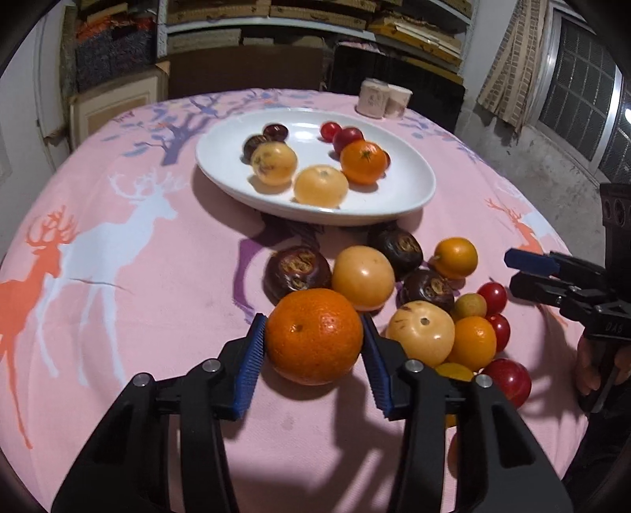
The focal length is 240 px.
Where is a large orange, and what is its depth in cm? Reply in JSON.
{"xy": [314, 336], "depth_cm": 9.5}
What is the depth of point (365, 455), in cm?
9.3
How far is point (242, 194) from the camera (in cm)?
15.8
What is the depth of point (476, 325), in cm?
11.8
